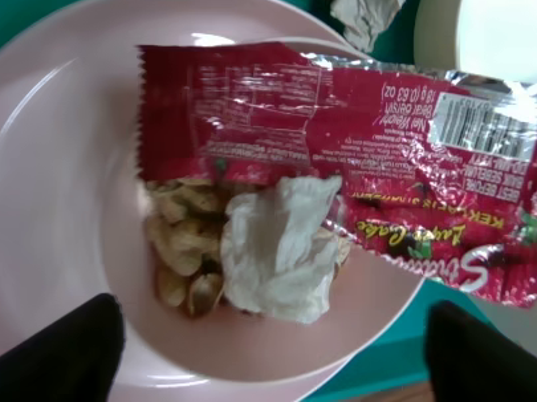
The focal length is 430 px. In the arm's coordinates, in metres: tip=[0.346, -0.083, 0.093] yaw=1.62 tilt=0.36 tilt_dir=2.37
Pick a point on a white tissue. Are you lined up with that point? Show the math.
White tissue: pixel (279, 260)
Spot straight below the gripper: (239, 249)
Gap right in the image ~ 0.010 m
Gap up in the image ~ 0.000 m
Image right, in the arm's axes = (cos(yaw), sin(yaw)) = (cos(1.62), sin(1.62)) = (-0.049, 0.999)
Image up, in the arm's axes = (-sin(yaw), cos(yaw)) = (-0.999, -0.049)
Move = gap right * image right + gap up * image up = 0.010 * (-0.049, 0.999) + 0.000 * (-0.999, -0.049) = (0.000, 0.010) m
New position = tip + move = (0.346, -0.083) + (0.000, 0.010) = (0.346, -0.073) m
Length of the move = sqrt(0.000**2 + 0.010**2) = 0.010 m
Lined up (within 0.02 m)? 0.010 < 0.02, so yes
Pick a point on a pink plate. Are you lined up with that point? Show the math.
Pink plate: pixel (31, 243)
Spot straight below the gripper: (239, 249)
Gap right in the image ~ -0.070 m
Gap up in the image ~ -0.011 m
Image right, in the arm's axes = (cos(yaw), sin(yaw)) = (cos(1.62), sin(1.62)) = (-0.049, 0.999)
Image up, in the arm's axes = (-sin(yaw), cos(yaw)) = (-0.999, -0.049)
Move = gap right * image right + gap up * image up = -0.070 * (-0.049, 0.999) + (-0.011) * (-0.999, -0.049) = (0.014, -0.069) m
New position = tip + move = (0.346, -0.083) + (0.014, -0.069) = (0.360, -0.152) m
Length of the move = sqrt(0.014**2 + (-0.069)**2) = 0.070 m
Lined up (within 0.02 m)? 0.070 >= 0.02, so no
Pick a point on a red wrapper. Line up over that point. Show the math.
Red wrapper: pixel (261, 114)
Spot straight below the gripper: (239, 249)
Gap right in the image ~ 0.005 m
Gap up in the image ~ 0.042 m
Image right, in the arm's axes = (cos(yaw), sin(yaw)) = (cos(1.62), sin(1.62)) = (-0.049, 0.999)
Image up, in the arm's axes = (-sin(yaw), cos(yaw)) = (-0.999, -0.049)
Move = gap right * image right + gap up * image up = 0.005 * (-0.049, 0.999) + 0.042 * (-0.999, -0.049) = (-0.042, 0.003) m
New position = tip + move = (0.346, -0.083) + (-0.042, 0.003) = (0.304, -0.080) m
Length of the move = sqrt((-0.042)**2 + 0.003**2) = 0.042 m
Lined up already (within 0.02 m)? 0.042 >= 0.02, so no
